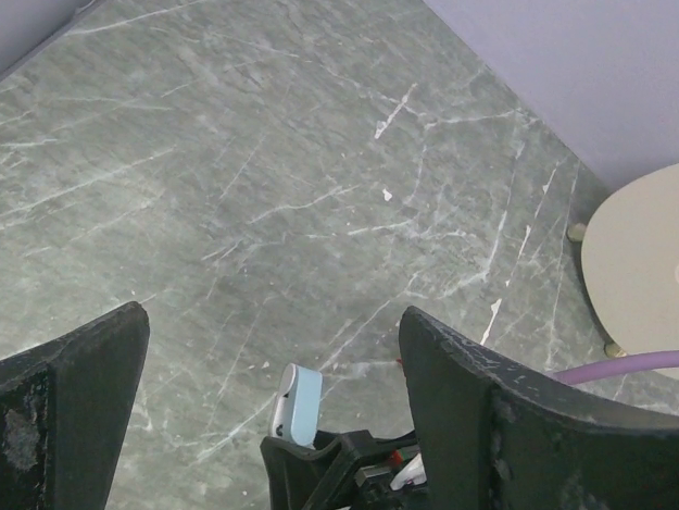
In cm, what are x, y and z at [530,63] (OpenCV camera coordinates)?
(24.0, -24.2, 62.0)

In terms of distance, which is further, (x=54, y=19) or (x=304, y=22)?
(x=304, y=22)

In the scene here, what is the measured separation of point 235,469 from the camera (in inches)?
14.42

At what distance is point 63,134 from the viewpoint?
0.36 meters

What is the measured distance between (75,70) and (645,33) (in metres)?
0.58

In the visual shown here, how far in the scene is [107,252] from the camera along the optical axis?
356mm

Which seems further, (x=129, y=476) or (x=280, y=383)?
(x=280, y=383)

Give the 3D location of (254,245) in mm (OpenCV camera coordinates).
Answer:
(-77, -9, 420)

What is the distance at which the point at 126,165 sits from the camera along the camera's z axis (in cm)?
38.0

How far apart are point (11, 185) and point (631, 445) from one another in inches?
15.93

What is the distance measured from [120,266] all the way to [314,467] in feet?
0.70

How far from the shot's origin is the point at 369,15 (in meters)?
0.56

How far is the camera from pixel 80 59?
0.38m

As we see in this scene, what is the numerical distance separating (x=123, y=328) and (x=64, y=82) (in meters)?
0.35

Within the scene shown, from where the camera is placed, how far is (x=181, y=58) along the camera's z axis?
0.43 meters

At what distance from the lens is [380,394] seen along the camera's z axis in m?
0.45

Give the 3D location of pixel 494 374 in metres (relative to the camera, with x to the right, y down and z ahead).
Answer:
(0.030, 0.023, 0.094)

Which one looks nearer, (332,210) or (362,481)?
(362,481)

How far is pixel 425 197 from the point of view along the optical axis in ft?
1.75

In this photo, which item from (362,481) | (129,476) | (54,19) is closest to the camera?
(362,481)

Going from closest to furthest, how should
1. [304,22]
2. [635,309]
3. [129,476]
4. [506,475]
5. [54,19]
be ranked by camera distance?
[506,475] → [129,476] → [54,19] → [304,22] → [635,309]

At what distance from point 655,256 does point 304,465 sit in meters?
0.45

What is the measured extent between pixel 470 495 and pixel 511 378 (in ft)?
0.08
